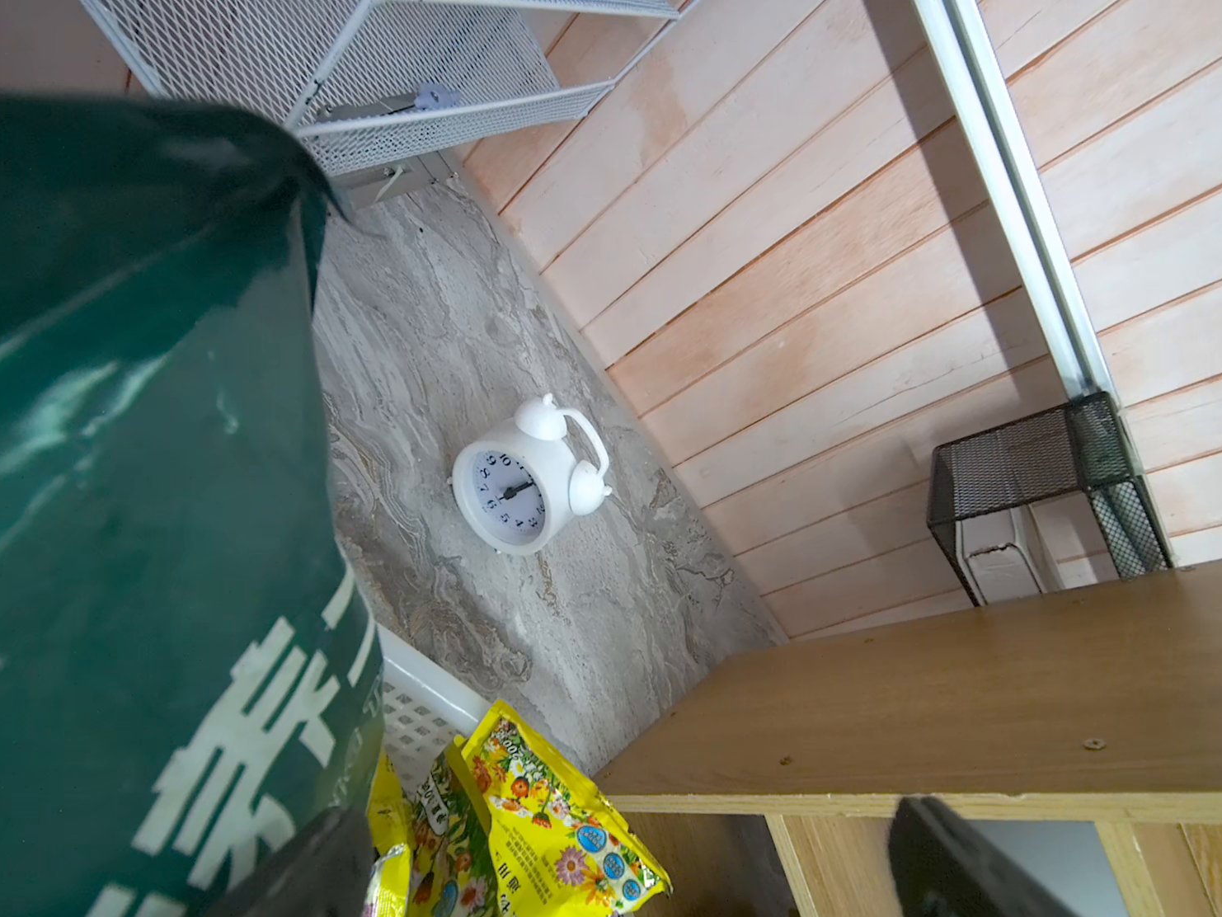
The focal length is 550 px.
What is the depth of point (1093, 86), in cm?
37.8
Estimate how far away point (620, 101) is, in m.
0.482
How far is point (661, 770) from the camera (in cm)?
38.6
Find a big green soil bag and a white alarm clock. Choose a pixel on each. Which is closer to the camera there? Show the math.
Big green soil bag: pixel (15, 355), depth ≈ 5.8 cm
White alarm clock: pixel (521, 482), depth ≈ 38.8 cm
Comparison: 5.8 < 38.8
Closer to the camera: big green soil bag
